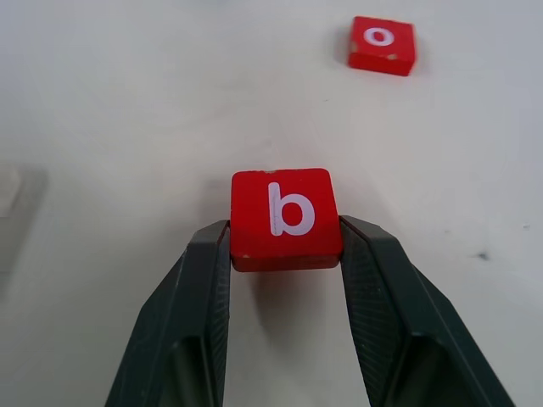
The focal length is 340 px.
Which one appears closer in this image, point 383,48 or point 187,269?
point 187,269

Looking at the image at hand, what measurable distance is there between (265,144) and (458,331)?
0.10m

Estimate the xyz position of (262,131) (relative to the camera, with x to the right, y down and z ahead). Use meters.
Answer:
(-0.002, -0.031, 0.144)

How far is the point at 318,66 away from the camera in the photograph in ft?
0.55

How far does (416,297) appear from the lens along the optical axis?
0.06m

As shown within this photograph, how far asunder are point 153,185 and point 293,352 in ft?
0.26

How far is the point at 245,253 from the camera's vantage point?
9.2 cm

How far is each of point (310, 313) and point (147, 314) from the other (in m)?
0.06

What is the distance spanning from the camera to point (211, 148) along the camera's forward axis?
13.9 centimetres

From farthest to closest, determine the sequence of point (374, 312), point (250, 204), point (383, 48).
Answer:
point (383, 48) → point (250, 204) → point (374, 312)

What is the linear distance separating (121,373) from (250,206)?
56mm

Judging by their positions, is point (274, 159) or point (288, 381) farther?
point (274, 159)

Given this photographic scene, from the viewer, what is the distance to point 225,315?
0.255ft

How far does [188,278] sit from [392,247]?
0.04m

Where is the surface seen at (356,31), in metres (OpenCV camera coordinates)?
(0.043, -0.082, 0.158)

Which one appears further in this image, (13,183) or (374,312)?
(13,183)

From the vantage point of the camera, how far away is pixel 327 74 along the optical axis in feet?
0.54

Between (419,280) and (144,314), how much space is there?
2.13 inches

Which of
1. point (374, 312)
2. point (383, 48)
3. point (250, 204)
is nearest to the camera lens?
point (374, 312)

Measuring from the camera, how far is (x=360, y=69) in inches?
6.34

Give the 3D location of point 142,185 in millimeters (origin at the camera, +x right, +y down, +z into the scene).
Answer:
(-48, -7, 129)

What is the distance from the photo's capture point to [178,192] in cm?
12.7

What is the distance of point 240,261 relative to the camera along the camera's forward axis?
9.3 cm
